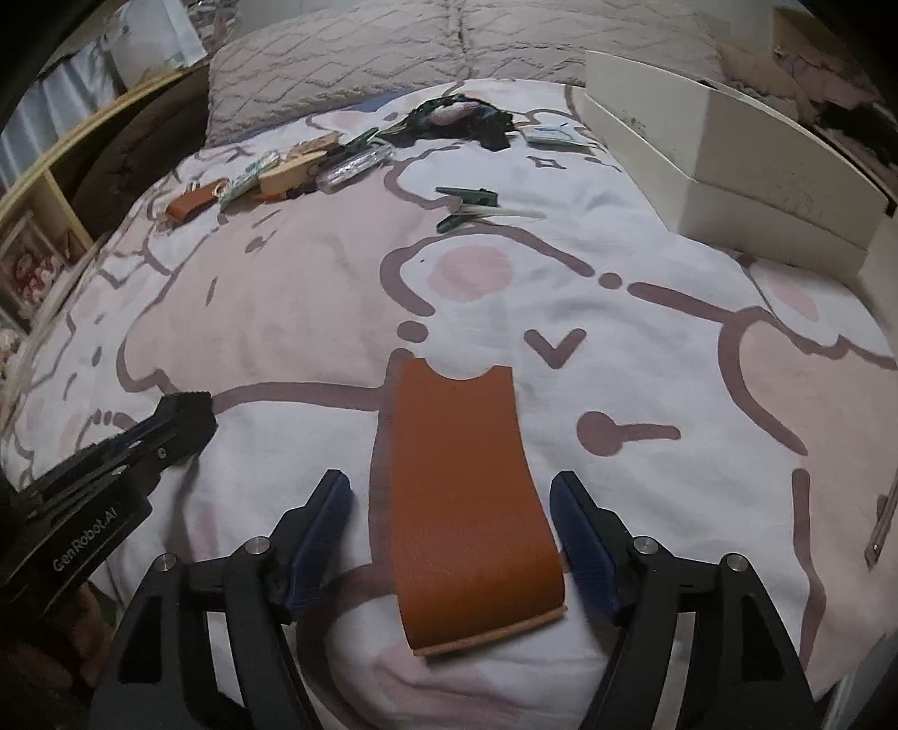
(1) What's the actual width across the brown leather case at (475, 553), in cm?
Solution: 4.5cm
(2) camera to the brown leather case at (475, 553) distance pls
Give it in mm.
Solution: 86mm
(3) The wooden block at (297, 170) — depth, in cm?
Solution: 28.8cm
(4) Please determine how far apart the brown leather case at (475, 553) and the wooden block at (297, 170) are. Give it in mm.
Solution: 379mm
